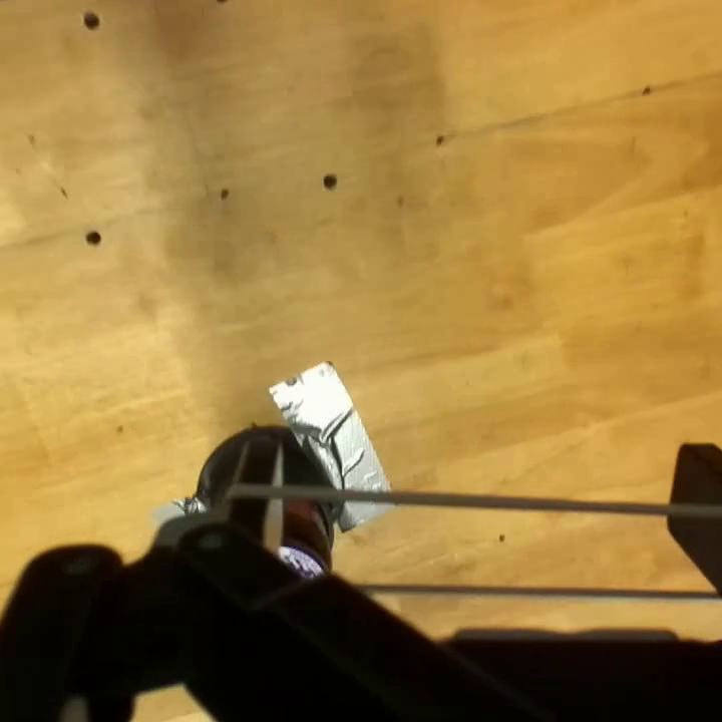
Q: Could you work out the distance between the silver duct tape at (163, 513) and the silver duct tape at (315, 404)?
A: 0.138 m
